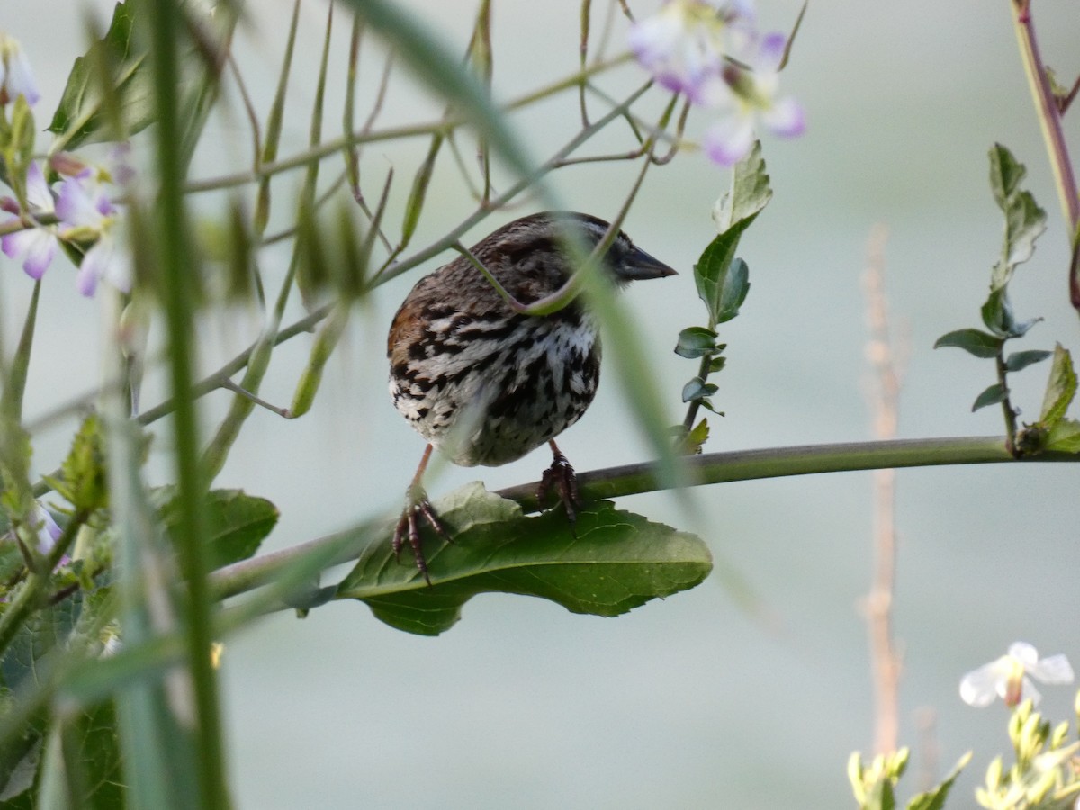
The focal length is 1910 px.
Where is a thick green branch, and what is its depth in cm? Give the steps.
Location: (644, 481)
Edges: (211, 579), (1079, 455)
Span in pixels = √((1079 - 211)² + (579 - 455)²) = 877 px
True span ≈ 22.2 cm
Distance from the camera = focal length × true span / span in pixels = 1910 × 22.2 / 877 = 48.3 cm
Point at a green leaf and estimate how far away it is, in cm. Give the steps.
Location: (528, 562)
Edges: (340, 585), (706, 550)
Span in pixels = √((706 - 340)² + (585 - 550)²) = 368 px
True span ≈ 10.8 cm
Distance from the camera = focal length × true span / span in pixels = 1910 × 10.8 / 368 = 56.1 cm
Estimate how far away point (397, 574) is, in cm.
55.7
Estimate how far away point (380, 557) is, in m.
0.560
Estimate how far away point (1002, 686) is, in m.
0.543
